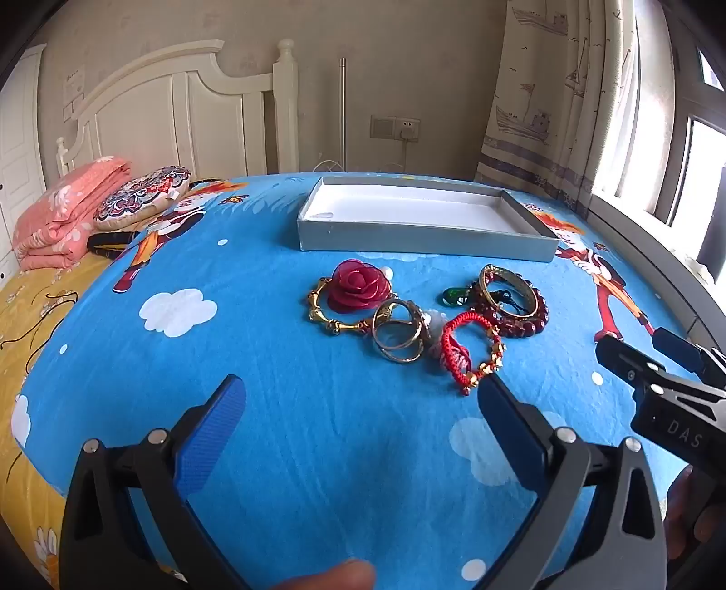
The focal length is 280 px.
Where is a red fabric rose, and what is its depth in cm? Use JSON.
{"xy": [358, 283], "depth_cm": 20.7}
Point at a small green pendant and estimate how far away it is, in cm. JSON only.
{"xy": [453, 295], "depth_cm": 22.1}
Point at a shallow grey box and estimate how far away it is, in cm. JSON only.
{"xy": [426, 236], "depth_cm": 26.6}
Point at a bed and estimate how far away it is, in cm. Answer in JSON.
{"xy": [282, 408], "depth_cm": 14.9}
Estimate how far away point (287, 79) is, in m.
0.705
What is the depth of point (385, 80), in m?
0.764
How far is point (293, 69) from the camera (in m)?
0.694
